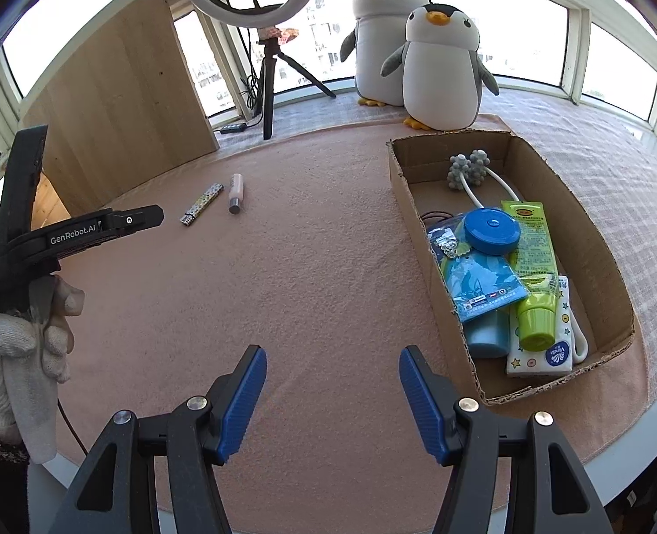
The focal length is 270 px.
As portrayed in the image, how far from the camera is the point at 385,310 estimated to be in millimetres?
228

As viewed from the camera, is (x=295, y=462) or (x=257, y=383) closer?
(x=257, y=383)

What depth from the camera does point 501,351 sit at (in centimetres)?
15.6

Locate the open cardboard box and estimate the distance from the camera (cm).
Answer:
[418, 221], 19.4 cm

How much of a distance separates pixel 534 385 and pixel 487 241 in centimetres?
12.1

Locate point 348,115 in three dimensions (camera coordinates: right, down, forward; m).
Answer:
(0.035, -0.282, 0.447)

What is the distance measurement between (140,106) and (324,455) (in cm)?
63.8

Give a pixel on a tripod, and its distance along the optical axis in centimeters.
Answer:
[269, 63], 37.8 centimeters

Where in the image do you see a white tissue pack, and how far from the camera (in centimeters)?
(546, 358), 13.6 centimeters

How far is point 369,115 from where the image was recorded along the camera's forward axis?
434 mm

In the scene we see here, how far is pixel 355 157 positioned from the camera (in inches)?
14.09

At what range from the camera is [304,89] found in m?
0.526

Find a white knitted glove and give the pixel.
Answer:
[18, 349]

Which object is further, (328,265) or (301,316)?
(328,265)

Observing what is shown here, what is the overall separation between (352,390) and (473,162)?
0.262 m

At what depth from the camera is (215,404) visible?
7.3 cm

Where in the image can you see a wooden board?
[124,107]

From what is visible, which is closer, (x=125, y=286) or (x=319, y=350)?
(x=319, y=350)

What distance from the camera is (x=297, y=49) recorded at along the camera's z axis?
0.446 metres

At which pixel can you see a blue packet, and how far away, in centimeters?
(480, 287), 17.1 centimeters

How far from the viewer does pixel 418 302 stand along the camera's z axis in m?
0.225

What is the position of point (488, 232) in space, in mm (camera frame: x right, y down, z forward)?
(124, -28, 184)

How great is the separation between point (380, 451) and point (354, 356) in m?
0.081
